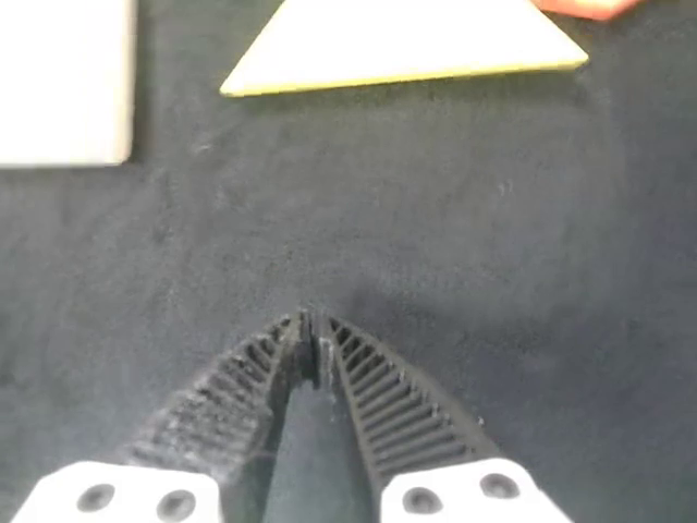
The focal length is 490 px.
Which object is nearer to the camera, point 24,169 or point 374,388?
point 374,388

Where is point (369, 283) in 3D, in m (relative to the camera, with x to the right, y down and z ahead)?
(0.008, 0.009, 0.145)

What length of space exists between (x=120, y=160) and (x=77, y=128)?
0.015 metres

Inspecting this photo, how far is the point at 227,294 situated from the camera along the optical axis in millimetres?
147

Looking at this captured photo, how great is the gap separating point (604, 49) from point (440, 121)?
0.171 ft

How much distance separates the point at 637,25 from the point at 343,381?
0.441ft

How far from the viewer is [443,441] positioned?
3.42 inches

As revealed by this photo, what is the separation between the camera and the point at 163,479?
0.075 metres

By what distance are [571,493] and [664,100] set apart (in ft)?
0.376

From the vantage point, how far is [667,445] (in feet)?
0.447

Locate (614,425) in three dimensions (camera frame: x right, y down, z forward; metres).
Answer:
(0.076, 0.048, 0.138)

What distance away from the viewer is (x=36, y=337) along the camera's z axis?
148 millimetres

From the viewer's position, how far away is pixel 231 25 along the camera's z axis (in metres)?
0.151

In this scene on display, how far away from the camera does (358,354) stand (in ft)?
0.367

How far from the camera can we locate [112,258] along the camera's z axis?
0.148 m

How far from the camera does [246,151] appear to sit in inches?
5.89

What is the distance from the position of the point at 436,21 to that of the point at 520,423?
11.7 centimetres

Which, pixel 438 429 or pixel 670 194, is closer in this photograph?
pixel 438 429

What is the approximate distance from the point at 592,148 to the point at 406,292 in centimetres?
6.8

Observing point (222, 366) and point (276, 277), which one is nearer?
point (222, 366)

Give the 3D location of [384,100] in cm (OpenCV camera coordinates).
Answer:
(1.3, -4.6, 14.9)
